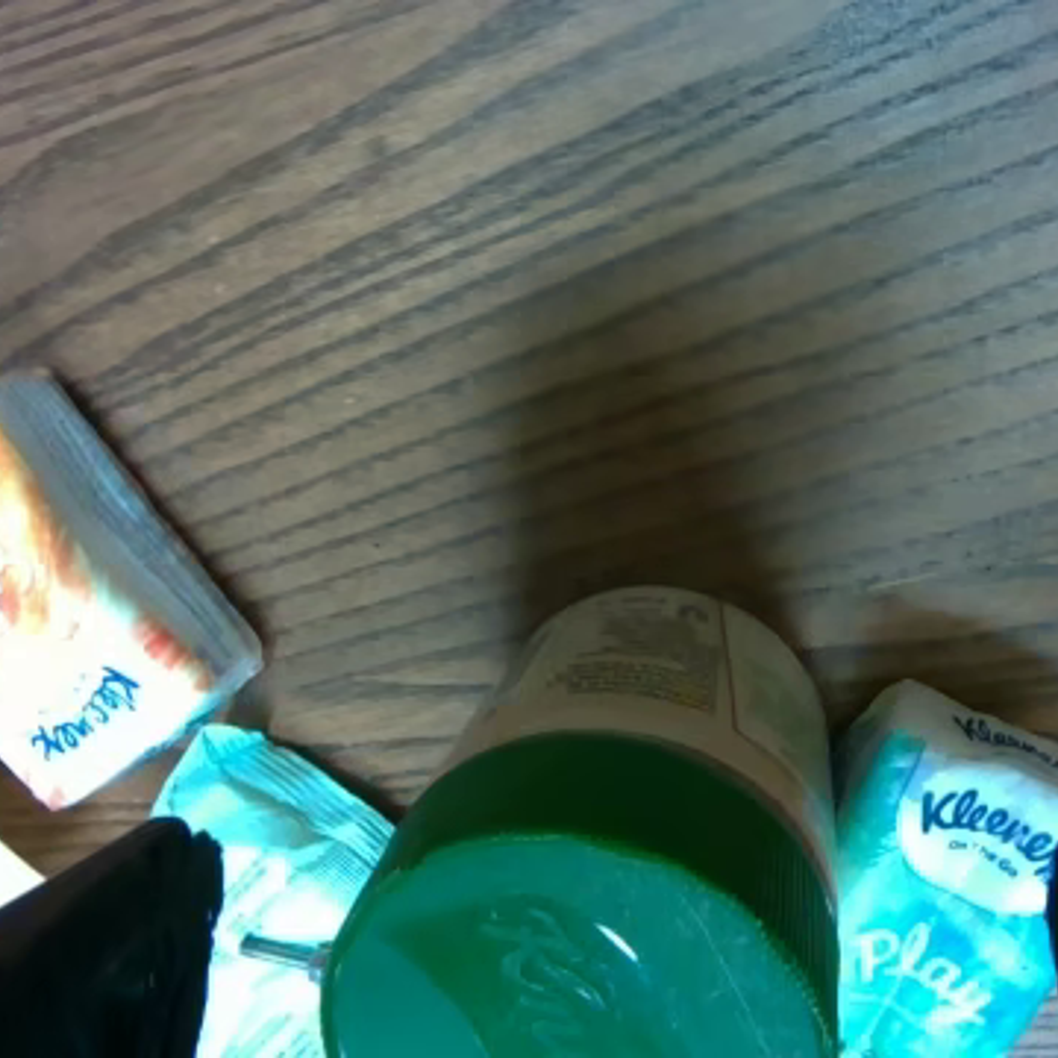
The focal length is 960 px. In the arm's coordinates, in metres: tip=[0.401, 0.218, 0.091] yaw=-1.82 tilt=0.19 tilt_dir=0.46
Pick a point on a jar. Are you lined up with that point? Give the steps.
Jar: pixel (603, 880)
Going straight down, the gripper lands at: (672, 773)
Gap right in the picture ≈ -0.006 m
Gap up in the picture ≈ -0.007 m
Picture right, in the arm's axes = (cos(yaw), sin(yaw)) = (cos(-1.82), sin(-1.82)) = (-0.247, -0.969)
Picture up, in the arm's axes = (-sin(yaw), cos(yaw)) = (0.969, -0.247)
Move = gap right × picture right + gap up × picture up = -0.006 × (-0.247, -0.969) + (-0.007) × (0.969, -0.247) = (-0.005, 0.008) m
New position = tip + move = (0.401, 0.218) + (-0.005, 0.008) = (0.396, 0.226) m
Length of the move = √((-0.005)² + 0.008²) = 0.009 m
Lined up (within 0.02 m)? 0.009 < 0.02, so yes
